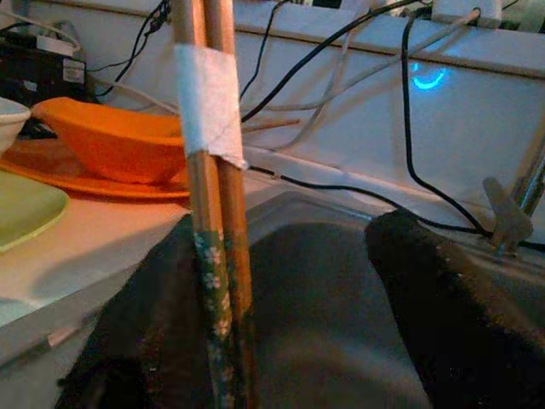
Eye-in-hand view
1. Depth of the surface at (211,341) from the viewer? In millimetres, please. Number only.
79
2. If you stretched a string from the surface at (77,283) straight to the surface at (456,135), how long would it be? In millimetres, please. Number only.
429
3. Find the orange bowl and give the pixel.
(115,136)
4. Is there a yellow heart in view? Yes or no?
No
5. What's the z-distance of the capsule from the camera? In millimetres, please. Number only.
Can't see any capsule
